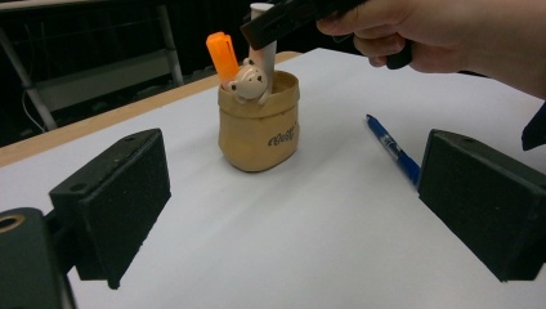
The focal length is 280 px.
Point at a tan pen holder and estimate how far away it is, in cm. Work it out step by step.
Pixel: (258, 137)
Edges: (221, 122), (297, 120)
Size in the image = sqrt((297 - 221)^2 + (122 - 120)^2) = 76 px
Physical size: about 7.3 cm
Depth = focal length * physical size / size in the image = 280 * 7.3 / 76 = 26.9 cm
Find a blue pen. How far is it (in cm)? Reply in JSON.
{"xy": [406, 162], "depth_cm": 26.8}
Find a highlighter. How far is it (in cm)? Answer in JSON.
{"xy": [219, 40], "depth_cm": 23.0}
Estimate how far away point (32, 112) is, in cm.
144.8
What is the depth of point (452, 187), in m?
0.080
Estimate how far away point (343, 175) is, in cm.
27.0
